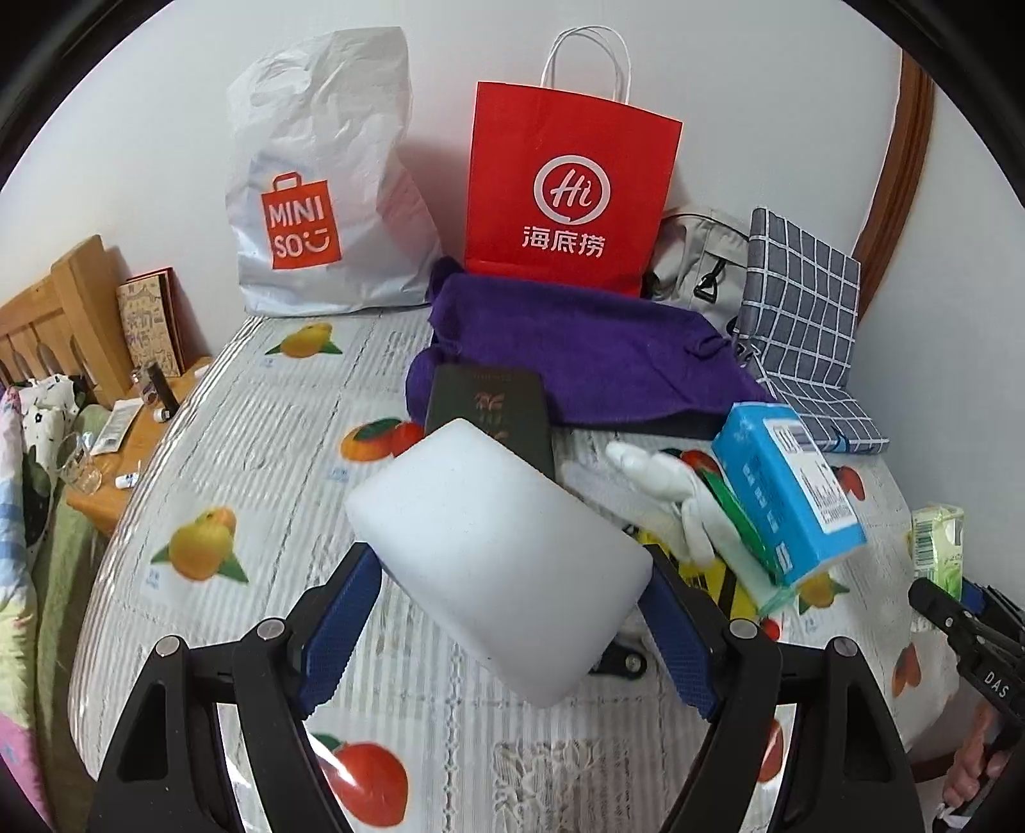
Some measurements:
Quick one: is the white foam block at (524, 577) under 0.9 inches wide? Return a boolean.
False
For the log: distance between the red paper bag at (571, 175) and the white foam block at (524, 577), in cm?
That's roughly 42.2 centimetres.
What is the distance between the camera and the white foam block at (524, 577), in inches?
3.5 inches.
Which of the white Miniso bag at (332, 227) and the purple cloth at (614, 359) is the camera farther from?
The purple cloth, it's more distant.
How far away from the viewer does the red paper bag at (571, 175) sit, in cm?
The red paper bag at (571, 175) sits about 35.2 centimetres away.
